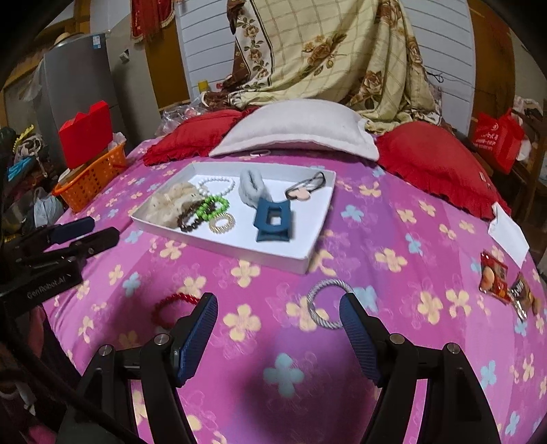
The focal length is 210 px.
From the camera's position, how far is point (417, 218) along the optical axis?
0.973 feet

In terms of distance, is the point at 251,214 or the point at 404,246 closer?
the point at 404,246

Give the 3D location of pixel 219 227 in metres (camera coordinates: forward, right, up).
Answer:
(0.315, -0.086, 0.023)

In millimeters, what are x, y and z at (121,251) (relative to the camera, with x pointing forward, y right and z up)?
(312, -282, -17)

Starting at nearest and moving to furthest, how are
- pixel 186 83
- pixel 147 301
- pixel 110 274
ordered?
1. pixel 147 301
2. pixel 110 274
3. pixel 186 83

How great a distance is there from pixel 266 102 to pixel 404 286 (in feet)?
2.952

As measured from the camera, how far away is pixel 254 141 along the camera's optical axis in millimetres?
480

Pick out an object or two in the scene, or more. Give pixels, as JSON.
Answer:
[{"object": "silver rope ring", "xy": [328, 304]}]

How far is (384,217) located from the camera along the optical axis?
30.3cm

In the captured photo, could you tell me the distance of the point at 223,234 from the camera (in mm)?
310

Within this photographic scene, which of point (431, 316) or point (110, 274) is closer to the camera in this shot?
point (431, 316)

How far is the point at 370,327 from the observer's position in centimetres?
7.8

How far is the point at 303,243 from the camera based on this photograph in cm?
28.1

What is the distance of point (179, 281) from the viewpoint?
0.847 feet

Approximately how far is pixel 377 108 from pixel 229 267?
0.986 meters

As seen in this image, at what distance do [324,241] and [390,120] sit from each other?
2.951 ft

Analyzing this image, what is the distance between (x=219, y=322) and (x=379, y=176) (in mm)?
395

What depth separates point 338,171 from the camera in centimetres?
41.6
